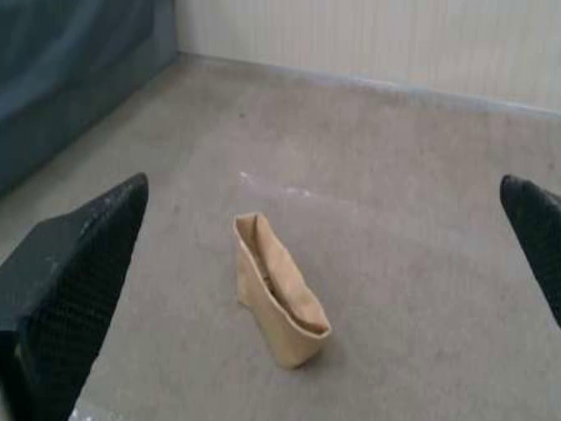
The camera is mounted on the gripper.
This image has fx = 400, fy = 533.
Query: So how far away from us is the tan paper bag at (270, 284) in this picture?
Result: 0.553m.
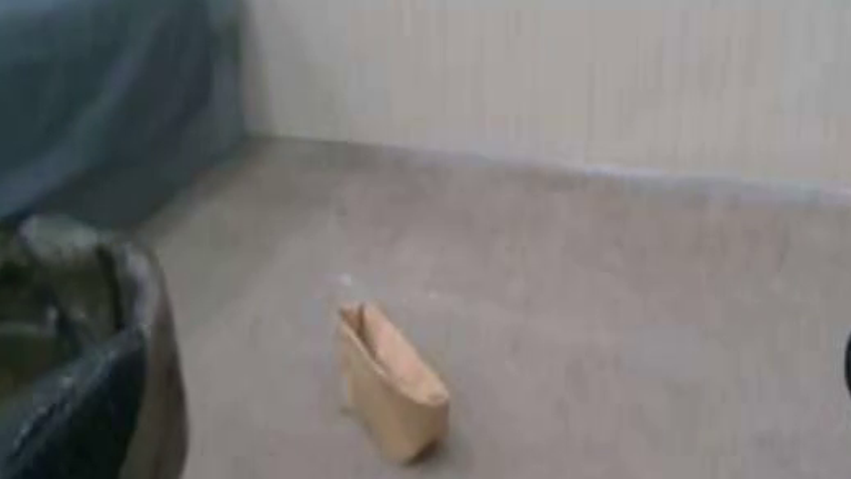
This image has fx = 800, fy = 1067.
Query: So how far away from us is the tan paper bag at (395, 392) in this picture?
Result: 0.844m.
